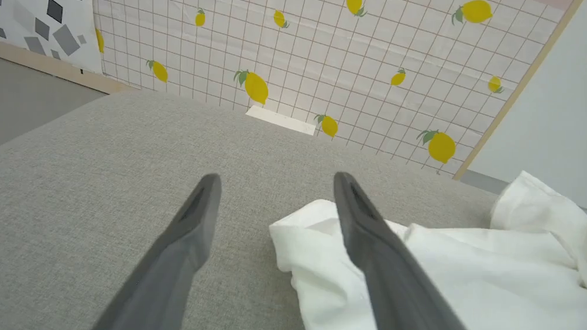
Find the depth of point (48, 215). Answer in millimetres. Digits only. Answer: 194
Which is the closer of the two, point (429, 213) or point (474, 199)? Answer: point (429, 213)
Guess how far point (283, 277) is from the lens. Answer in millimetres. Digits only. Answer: 202
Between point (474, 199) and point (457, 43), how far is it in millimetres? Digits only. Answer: 508
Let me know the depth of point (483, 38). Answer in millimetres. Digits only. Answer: 693
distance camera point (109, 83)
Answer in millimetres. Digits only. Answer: 941
